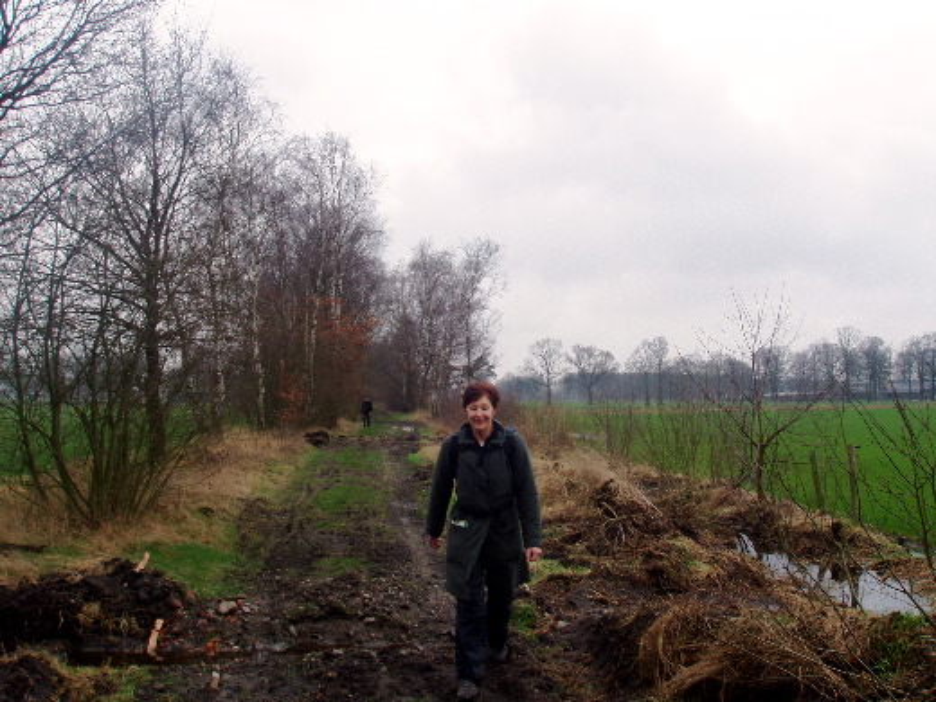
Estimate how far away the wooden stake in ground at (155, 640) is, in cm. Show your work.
Edge pixels: (158, 618), (151, 658)
Actual span ≈ 31.1 cm
Apparent span = √((158 - 151)² + (658 - 618)²) = 41 px
Focal length ≈ 710 px
Distance = focal length · actual span / apparent span = 710 · 31.1 / 41 = 538.6 cm
